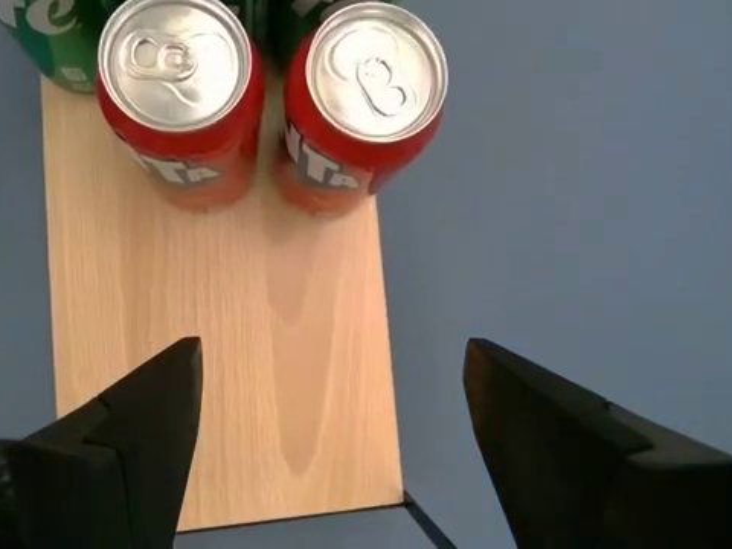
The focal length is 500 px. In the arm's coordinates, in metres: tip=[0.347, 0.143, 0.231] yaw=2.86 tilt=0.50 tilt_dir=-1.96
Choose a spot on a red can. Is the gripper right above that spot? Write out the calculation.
Red can: pixel (180, 83)
Where the gripper would land: (294, 350)
Offset right in the picture ≈ -0.048 m
Offset up in the picture ≈ 0.093 m
Picture right, in the arm's axes = (cos(yaw), sin(yaw)) = (cos(2.86), sin(2.86)) = (-0.961, 0.278)
Picture up, in the arm's axes = (-sin(yaw), cos(yaw)) = (-0.278, -0.961)
Move = offset right · picture right + offset up · picture up = -0.048 · (-0.961, 0.278) + 0.093 · (-0.278, -0.961) = (0.020, -0.103) m
New position = tip + move = (0.347, 0.143) + (0.020, -0.103) = (0.367, 0.040) m
Distance to move = √(0.020² + (-0.103)²) = 0.105 m
Lined up (within 0.02 m)? 0.105 ≥ 0.02, so no
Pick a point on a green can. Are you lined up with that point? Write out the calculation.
Green can: pixel (54, 25)
Where the gripper would land: (294, 350)
Offset right in the picture ≈ -0.110 m
Offset up in the picture ≈ 0.139 m
Picture right, in the arm's axes = (cos(yaw), sin(yaw)) = (cos(2.86), sin(2.86)) = (-0.961, 0.278)
Picture up, in the arm's axes = (-sin(yaw), cos(yaw)) = (-0.278, -0.961)
Move = offset right · picture right + offset up · picture up = -0.110 · (-0.961, 0.278) + 0.139 · (-0.278, -0.961) = (0.067, -0.164) m
New position = tip + move = (0.347, 0.143) + (0.067, -0.164) = (0.414, -0.021) m
Distance to move = √(0.067² + (-0.164)²) = 0.177 m
Lined up (within 0.02 m)? 0.177 ≥ 0.02, so no
